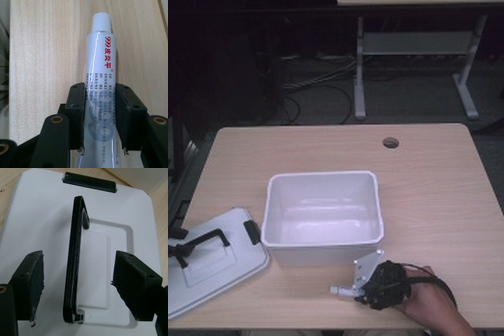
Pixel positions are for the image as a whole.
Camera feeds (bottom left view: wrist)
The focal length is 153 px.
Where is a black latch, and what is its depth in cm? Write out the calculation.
Position in the image: (90, 182)
Opposite edges: (63, 177), (115, 187)
Apparent span = sqrt((115 - 63)^2 + (187 - 177)^2) = 53 px
True span: about 6.9 cm
Depth = focal length * true span / apparent span = 153 * 6.9 / 53 = 19.9 cm
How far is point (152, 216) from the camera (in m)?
0.192
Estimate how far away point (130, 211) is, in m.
0.189
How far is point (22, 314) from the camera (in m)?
0.074
